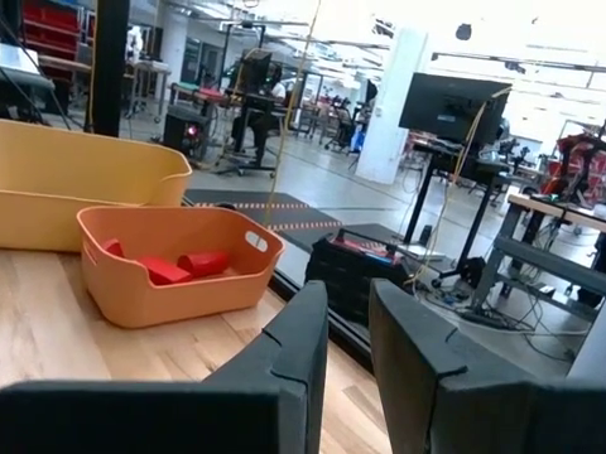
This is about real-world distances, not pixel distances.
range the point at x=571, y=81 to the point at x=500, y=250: 2.52 meters
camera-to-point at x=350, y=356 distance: 0.43 meters
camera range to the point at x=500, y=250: 2.38 meters
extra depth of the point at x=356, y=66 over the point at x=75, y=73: 0.76 meters
